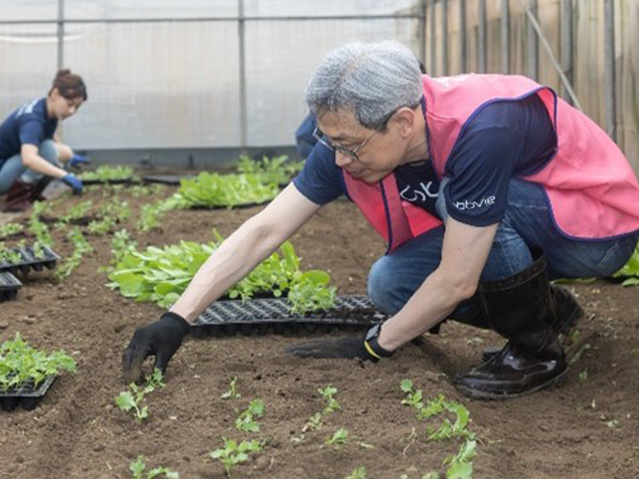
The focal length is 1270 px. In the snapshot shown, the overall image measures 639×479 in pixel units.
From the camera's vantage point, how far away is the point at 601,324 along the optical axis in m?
5.09

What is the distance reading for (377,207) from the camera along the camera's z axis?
158 inches

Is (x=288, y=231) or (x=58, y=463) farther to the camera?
(x=288, y=231)

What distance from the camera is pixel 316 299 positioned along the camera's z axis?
4958 mm

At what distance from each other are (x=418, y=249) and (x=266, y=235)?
549 millimetres

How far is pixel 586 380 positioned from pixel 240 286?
5.40ft

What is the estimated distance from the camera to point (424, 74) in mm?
4153

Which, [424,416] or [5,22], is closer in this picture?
[424,416]

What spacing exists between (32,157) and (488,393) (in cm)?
646

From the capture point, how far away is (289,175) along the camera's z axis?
12388mm

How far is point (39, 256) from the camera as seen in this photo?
6.21 m

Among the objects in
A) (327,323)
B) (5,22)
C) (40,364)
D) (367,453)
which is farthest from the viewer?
(5,22)

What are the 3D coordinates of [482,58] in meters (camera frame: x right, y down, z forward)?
(1.56, -1.74, 12.19)

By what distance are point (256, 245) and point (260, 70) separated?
11508 mm

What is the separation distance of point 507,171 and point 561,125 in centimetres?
40

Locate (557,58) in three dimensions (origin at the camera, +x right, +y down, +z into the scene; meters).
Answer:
(1.81, -1.38, 9.69)

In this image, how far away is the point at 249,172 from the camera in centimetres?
1257

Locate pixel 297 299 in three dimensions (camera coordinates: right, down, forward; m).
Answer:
(-0.09, 0.23, 4.95)

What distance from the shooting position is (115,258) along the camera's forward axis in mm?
6932

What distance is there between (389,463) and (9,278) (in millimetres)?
3107

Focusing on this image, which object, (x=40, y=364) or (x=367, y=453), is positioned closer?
(x=367, y=453)

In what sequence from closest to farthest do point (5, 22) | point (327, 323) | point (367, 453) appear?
point (367, 453) → point (327, 323) → point (5, 22)

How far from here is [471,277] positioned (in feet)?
12.0
